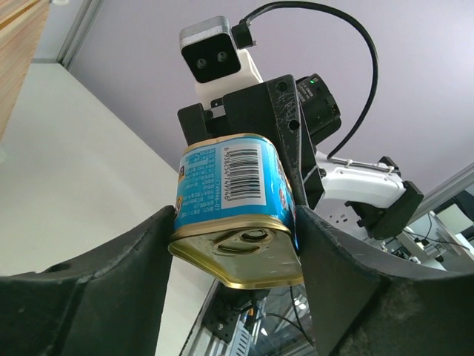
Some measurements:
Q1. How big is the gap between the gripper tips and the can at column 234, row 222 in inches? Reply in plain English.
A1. I'd put it at 1.5 inches.

